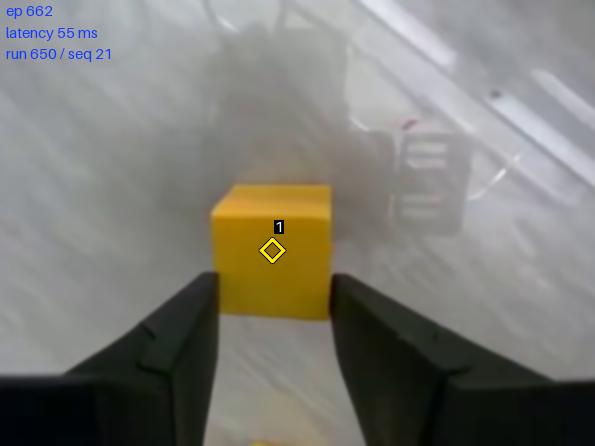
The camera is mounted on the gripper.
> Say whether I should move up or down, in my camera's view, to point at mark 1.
up
